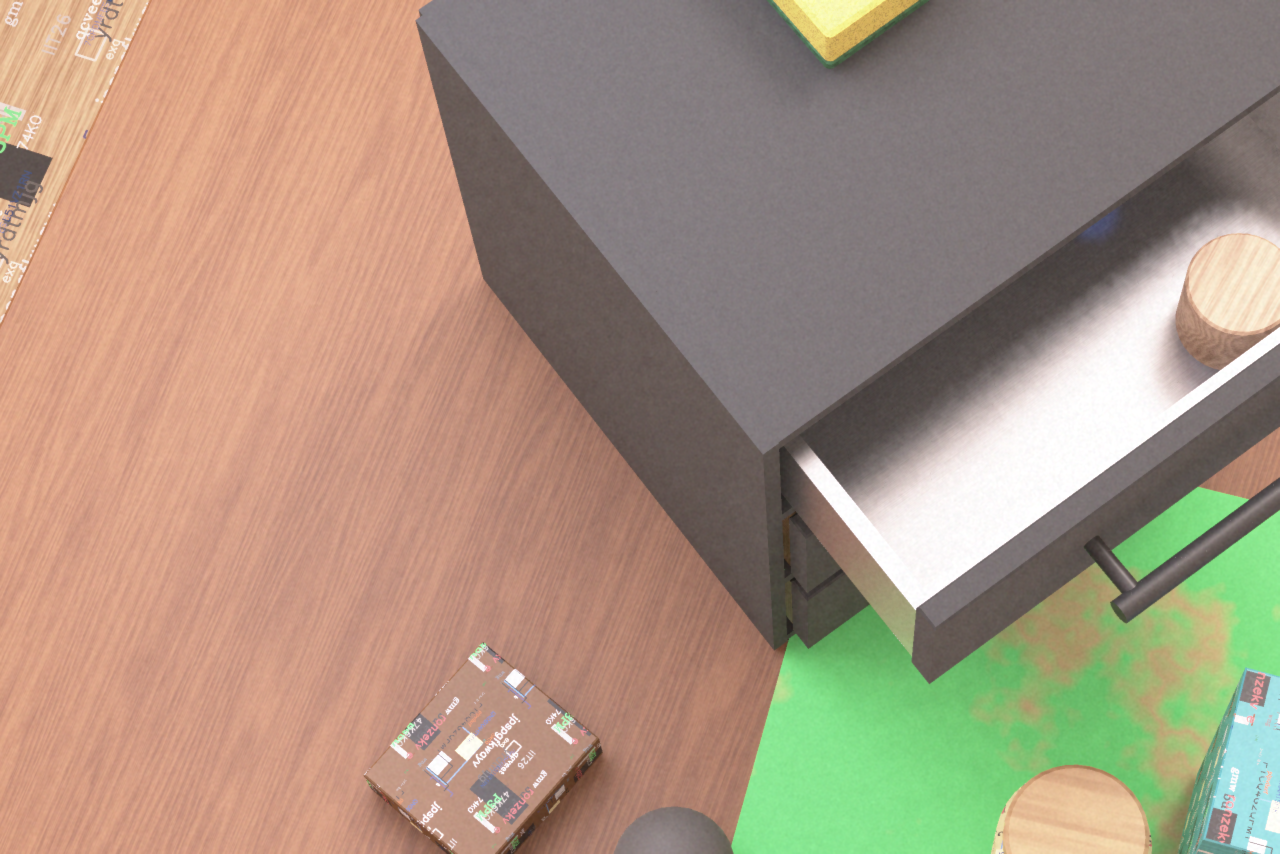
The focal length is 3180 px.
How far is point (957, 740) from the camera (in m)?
1.50
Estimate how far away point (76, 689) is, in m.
1.54
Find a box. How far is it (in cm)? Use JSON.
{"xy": [484, 760], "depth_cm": 148.2}
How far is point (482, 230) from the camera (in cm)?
150.9
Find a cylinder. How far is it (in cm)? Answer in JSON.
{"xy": [1229, 298], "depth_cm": 131.8}
